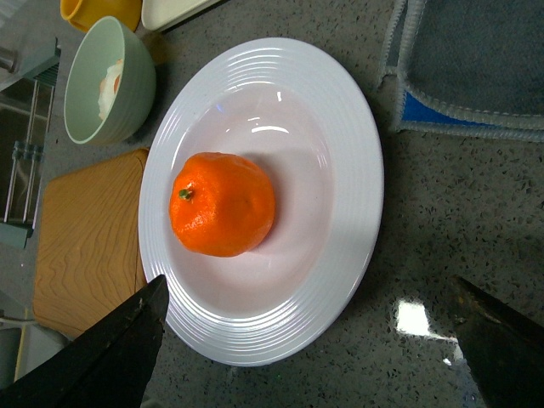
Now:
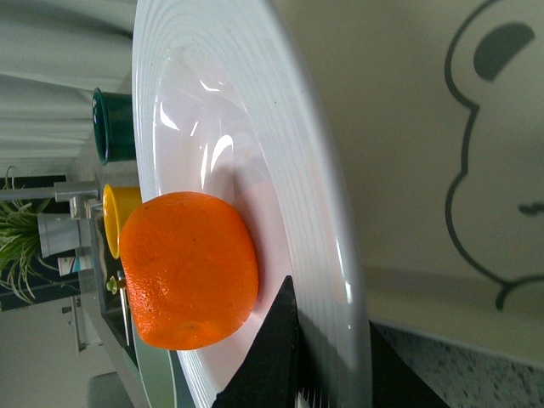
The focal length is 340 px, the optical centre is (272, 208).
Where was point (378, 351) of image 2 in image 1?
on the gripper
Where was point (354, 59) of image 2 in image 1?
out of view
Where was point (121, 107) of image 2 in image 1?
out of view
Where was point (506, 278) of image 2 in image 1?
out of view
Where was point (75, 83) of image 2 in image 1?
out of view
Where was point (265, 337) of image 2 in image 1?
on the gripper
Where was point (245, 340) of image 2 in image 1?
out of view
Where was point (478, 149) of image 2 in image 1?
out of view
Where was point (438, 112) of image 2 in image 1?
out of view
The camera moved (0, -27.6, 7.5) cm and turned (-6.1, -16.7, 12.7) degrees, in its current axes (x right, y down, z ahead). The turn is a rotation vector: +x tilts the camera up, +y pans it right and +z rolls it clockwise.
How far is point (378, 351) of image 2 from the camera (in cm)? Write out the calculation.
In image 1: it moves with the camera, so can't triangulate
Depth ≈ 7.0 cm
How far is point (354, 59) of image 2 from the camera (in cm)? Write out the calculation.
In image 1: out of view, so can't triangulate
Depth ≈ 14.5 cm
